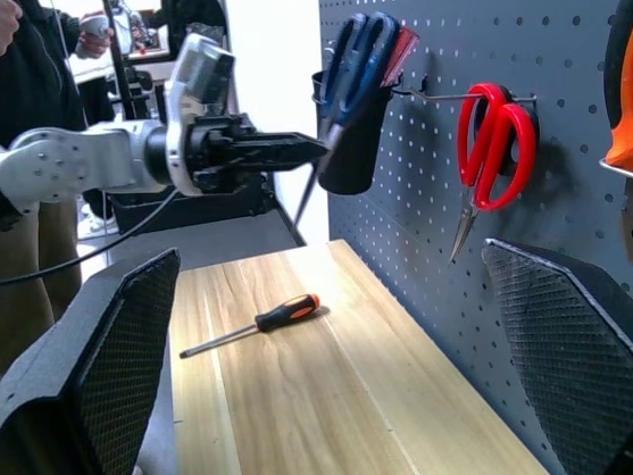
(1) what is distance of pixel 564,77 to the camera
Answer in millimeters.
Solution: roughly 282 millimeters
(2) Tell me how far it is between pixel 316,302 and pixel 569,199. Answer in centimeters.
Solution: roughly 34.0 centimeters
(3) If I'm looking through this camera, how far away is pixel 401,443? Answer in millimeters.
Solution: roughly 396 millimeters
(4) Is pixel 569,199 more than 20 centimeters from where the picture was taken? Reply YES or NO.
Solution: YES
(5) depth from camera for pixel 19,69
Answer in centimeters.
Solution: roughly 79.7 centimeters
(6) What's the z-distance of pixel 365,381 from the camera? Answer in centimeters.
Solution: roughly 46.6 centimeters
